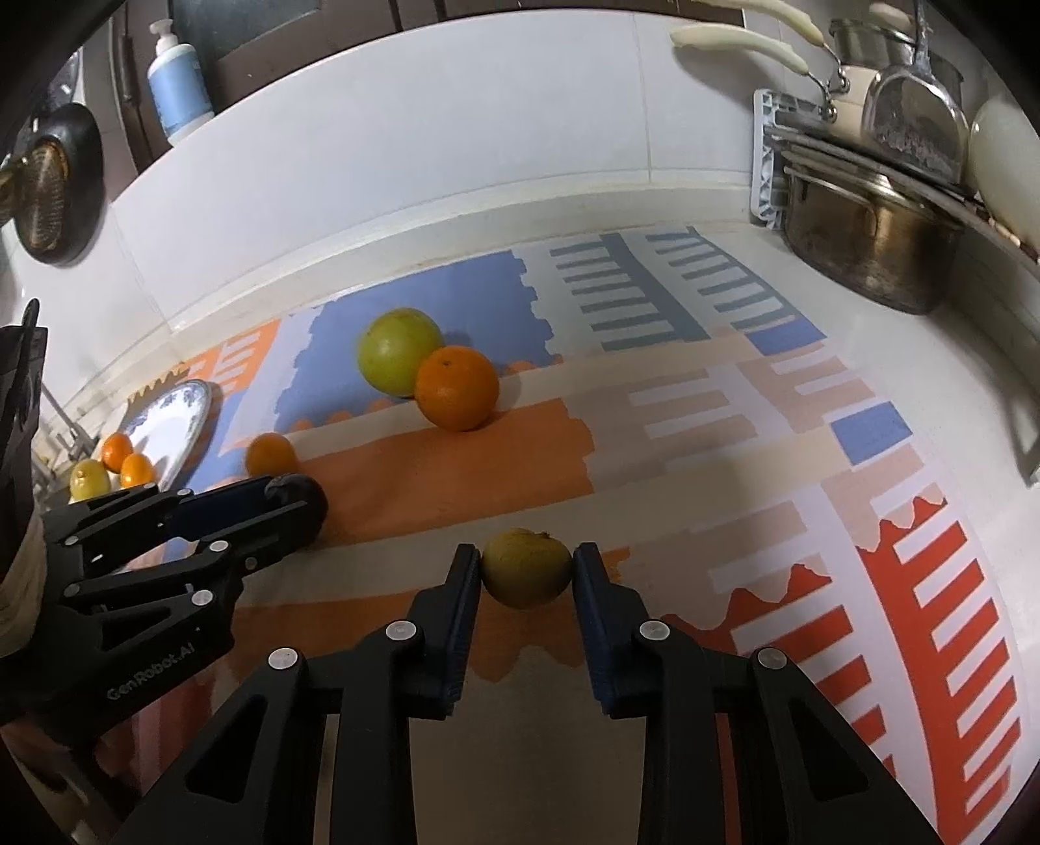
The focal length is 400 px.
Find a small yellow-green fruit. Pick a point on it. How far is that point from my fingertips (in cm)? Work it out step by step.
Where the fingertips would meet: pixel (529, 557), depth ≈ 12.9 cm
Small yellow-green fruit: pixel (526, 567), depth ≈ 11.0 cm
Ahead = object depth - fingertip depth = 11.0 - 12.9 = -1.9 cm
Right of the fingertips ≈ -0.1 cm
Down from the fingertips ≈ -0.3 cm
Total distance = sqrt(ahead^2 + right^2 + down^2) = sqrt((-1.9)^2 + (-0.1)^2 + (-0.3)^2) = 1.9 cm
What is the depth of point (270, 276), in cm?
33.0
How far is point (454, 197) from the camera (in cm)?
32.3
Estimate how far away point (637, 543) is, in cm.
14.1
